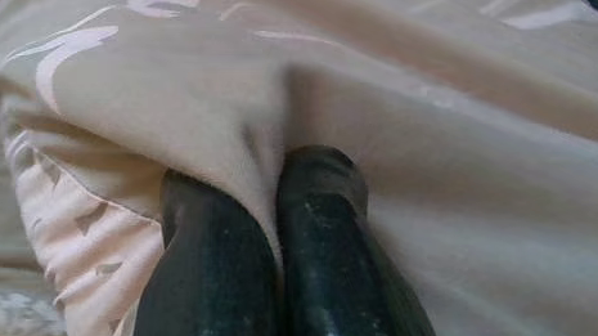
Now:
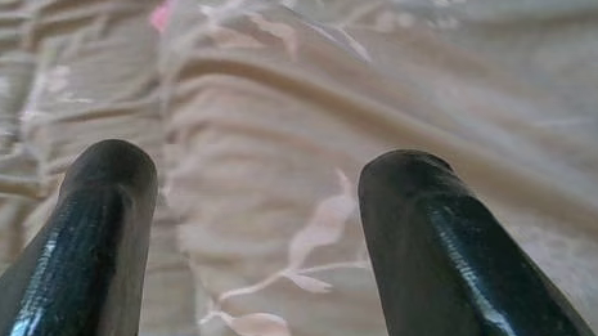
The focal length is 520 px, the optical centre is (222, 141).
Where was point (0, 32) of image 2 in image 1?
out of view
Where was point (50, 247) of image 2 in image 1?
on the gripper
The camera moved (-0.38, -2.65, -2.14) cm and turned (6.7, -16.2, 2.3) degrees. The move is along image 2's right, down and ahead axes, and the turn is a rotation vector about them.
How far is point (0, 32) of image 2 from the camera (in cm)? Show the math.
Match in image 1: out of view, so can't triangulate
Depth ≈ 53.9 cm
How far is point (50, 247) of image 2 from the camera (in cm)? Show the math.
Match in image 1: it moves with the camera, so can't triangulate
Depth ≈ 6.5 cm
